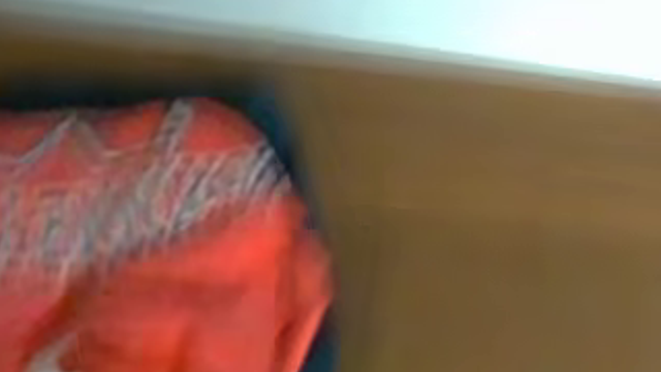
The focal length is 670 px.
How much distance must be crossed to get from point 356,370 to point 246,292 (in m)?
0.118

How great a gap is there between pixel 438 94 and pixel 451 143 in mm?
48

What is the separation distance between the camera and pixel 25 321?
385 mm

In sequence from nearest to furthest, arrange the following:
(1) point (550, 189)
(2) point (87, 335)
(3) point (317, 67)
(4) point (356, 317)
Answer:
(2) point (87, 335) < (4) point (356, 317) < (1) point (550, 189) < (3) point (317, 67)

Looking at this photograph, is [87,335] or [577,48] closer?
[87,335]

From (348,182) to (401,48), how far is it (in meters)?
0.136

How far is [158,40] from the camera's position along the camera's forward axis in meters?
0.576

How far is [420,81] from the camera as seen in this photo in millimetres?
568

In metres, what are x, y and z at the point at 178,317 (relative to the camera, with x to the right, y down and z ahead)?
(-0.080, 0.071, 0.372)

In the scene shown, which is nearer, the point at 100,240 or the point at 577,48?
the point at 100,240

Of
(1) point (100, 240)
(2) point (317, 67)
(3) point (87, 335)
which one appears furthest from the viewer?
(2) point (317, 67)

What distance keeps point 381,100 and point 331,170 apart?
7.8 cm

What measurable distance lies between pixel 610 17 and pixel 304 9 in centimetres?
24.4

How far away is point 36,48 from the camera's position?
56.7 cm

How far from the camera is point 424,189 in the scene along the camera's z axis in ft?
1.719

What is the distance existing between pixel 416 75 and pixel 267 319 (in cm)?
27.3

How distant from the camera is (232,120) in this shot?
0.454m

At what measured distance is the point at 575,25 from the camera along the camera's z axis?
20.65 inches

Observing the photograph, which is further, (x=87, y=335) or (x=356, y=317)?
(x=356, y=317)

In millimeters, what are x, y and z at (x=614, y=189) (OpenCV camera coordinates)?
(234, 2, 528)

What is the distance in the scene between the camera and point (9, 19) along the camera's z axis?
22.78 inches

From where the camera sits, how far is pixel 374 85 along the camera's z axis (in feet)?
1.855

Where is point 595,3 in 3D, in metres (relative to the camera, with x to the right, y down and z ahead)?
(0.205, -0.141, 0.501)
